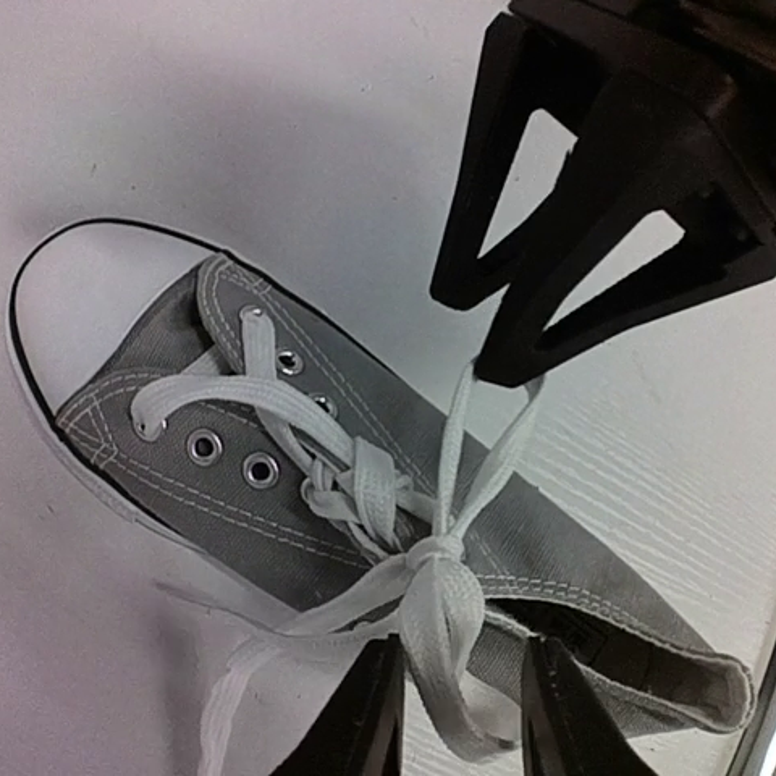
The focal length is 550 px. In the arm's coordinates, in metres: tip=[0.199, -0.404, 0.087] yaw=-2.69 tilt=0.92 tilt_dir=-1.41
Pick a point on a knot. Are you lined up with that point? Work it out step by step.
Knot: pixel (435, 560)
Spot straight below the gripper: (470, 656)
Offset right in the picture ≈ -0.006 m
Offset up in the picture ≈ 0.018 m
Picture right, in the arm's axes = (cos(yaw), sin(yaw)) = (cos(-2.69), sin(-2.69)) = (-0.900, -0.436)
Picture up, in the arm's axes = (-sin(yaw), cos(yaw)) = (0.436, -0.900)
Move = offset right × picture right + offset up × picture up = -0.006 × (-0.900, -0.436) + 0.018 × (0.436, -0.900) = (0.013, -0.014) m
New position = tip + move = (0.199, -0.404) + (0.013, -0.014) = (0.212, -0.418) m
Length of the move = √(0.013² + (-0.014)²) = 0.019 m
Lined up (within 0.02 m)? 0.019 < 0.02, so yes
